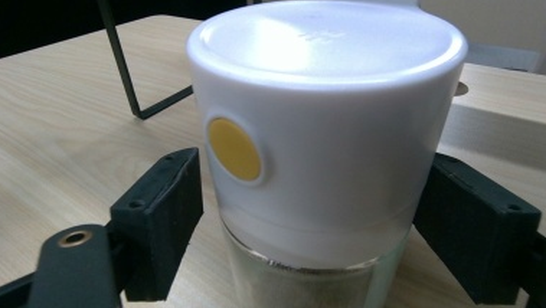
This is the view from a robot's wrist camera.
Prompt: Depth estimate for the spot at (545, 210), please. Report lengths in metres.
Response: Roughly 0.253 m.

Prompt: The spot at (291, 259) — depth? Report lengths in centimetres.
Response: Somewhere near 7.7 cm.

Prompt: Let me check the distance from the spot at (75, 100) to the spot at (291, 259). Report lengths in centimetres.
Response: About 44.7 cm apart.

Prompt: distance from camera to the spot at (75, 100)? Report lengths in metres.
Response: About 0.420 m.

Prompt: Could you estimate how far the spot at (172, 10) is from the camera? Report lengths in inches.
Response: The camera is 51.5 in from the spot at (172, 10).

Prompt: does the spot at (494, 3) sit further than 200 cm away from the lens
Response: No

